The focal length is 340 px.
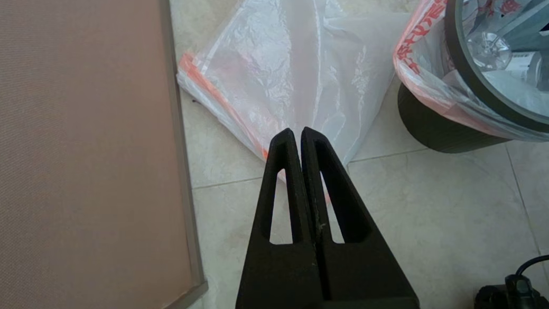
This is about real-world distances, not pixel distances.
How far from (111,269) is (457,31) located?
46.7 cm

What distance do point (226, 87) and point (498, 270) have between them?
0.615m

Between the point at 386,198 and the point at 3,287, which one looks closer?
the point at 3,287

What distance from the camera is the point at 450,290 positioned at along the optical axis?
613 millimetres

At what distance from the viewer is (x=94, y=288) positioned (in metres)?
0.329

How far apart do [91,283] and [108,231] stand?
0.058m

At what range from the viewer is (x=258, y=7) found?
2.147ft

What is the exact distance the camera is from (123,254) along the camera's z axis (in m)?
0.384

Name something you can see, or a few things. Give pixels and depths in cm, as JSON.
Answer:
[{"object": "spare new bag", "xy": [291, 66], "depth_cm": 65.4}]

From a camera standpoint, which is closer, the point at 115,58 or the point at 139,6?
the point at 115,58

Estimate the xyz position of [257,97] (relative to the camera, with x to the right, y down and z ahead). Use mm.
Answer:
(-36, -113, 673)

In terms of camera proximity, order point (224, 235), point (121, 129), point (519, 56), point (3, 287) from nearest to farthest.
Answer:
1. point (3, 287)
2. point (121, 129)
3. point (519, 56)
4. point (224, 235)

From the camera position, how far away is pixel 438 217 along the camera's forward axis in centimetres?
63.7

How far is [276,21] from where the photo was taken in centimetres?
65.1

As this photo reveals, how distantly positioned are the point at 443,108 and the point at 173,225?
427 mm

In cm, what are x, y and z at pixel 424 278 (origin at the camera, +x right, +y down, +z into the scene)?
(27.2, 22.7, 61.9)

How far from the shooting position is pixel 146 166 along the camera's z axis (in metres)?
0.476

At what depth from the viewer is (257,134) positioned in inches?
25.34
